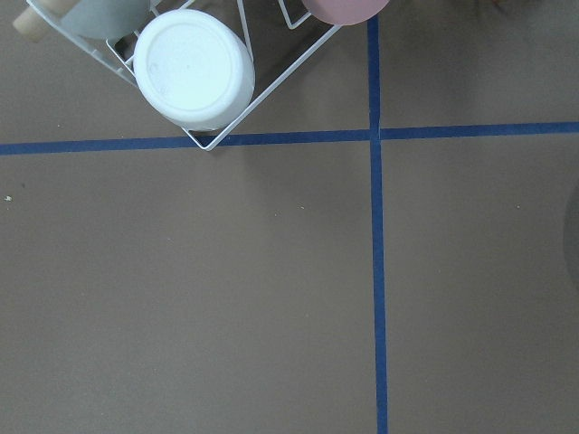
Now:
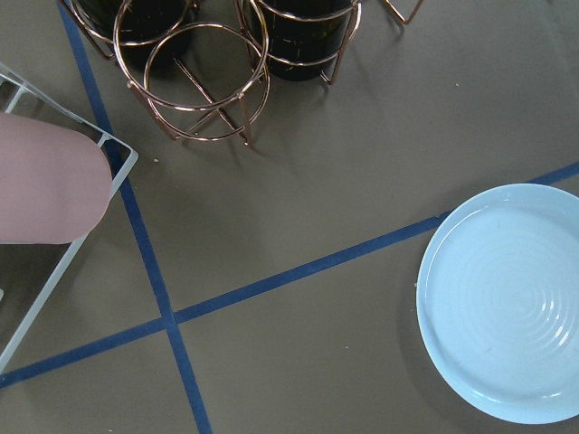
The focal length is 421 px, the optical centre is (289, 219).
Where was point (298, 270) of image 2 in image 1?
[499, 127]
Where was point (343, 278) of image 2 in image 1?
[536, 147]
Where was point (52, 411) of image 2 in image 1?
[260, 176]
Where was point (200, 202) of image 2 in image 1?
[433, 39]
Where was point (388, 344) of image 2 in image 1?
[554, 216]
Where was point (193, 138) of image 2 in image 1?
out of view
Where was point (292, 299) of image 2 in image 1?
[485, 151]
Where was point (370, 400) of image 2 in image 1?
[521, 257]
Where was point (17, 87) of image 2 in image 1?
out of view
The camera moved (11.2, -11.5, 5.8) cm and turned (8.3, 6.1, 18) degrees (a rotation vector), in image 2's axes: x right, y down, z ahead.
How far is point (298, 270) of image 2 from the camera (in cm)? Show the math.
In image 1: (499, 127)
Lens distortion: small
Without the rotation = (499, 127) rotated by (-8.3, -6.1, -18) degrees = (415, 142)
Parallax in y = 142 - 270 = -128 px
Pixels from centre = 142 - 219 = -77 px
Depth = (focal length * move down - pixels from centre * move ahead) / parallax = (421 * (-11.5) - (-77) * 5.8) / (-128) = (-4841.5 - (-446.6)) / (-128) = -4394.9 / (-128) = 34.3 cm
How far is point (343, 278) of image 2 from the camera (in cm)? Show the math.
In image 1: (536, 147)
Lens distortion: small
Without the rotation = (536, 147) rotated by (-8.3, -6.1, -18) degrees = (452, 149)
Parallax in y = 149 - 278 = -129 px
Pixels from centre = 149 - 219 = -70 px
Depth = (focal length * move down - pixels from centre * move ahead) / parallax = (421 * (-11.5) - (-70) * 5.8) / (-129) = (-4841.5 - (-406)) / (-129) = -4435.5 / (-129) = 34.4 cm
